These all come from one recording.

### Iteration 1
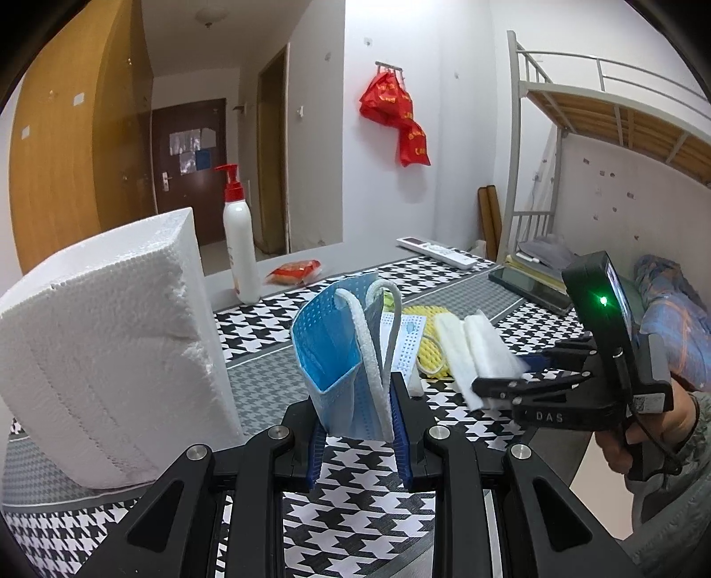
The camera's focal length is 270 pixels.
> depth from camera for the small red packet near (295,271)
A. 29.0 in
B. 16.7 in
B. 16.7 in
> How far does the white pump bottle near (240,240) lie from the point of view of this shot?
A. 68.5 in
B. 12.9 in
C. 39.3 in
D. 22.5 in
B. 12.9 in
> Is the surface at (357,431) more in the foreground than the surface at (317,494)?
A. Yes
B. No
A. Yes

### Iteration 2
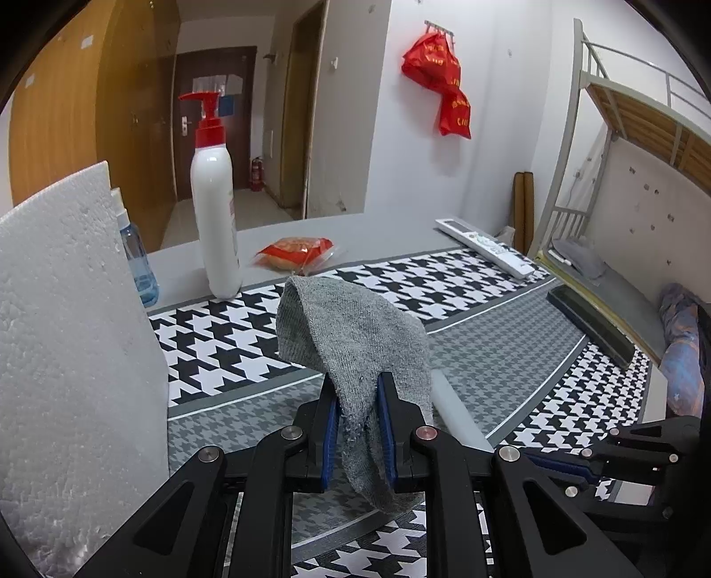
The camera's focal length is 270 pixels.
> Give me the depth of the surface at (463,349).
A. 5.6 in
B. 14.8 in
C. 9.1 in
C. 9.1 in
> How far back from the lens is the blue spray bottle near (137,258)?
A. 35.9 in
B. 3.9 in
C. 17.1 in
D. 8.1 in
D. 8.1 in
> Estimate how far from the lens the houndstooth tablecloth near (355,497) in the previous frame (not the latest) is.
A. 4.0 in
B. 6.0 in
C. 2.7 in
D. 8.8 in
B. 6.0 in
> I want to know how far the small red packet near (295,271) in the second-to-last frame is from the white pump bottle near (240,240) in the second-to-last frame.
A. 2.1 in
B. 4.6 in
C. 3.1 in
B. 4.6 in
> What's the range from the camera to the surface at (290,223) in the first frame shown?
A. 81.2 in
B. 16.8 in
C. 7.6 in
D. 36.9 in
A. 81.2 in
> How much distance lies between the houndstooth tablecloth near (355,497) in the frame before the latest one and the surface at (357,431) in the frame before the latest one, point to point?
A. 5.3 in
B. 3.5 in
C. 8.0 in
B. 3.5 in
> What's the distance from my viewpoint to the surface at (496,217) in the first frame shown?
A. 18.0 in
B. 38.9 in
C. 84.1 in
C. 84.1 in
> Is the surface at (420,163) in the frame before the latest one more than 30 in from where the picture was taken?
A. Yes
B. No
A. Yes
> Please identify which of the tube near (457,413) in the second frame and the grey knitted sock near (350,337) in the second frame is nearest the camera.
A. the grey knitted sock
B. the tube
A. the grey knitted sock
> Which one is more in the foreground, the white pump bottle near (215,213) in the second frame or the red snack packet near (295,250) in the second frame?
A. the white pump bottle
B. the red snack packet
A. the white pump bottle
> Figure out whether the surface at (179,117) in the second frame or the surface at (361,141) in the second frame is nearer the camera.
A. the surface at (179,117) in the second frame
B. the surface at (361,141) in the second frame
B. the surface at (361,141) in the second frame
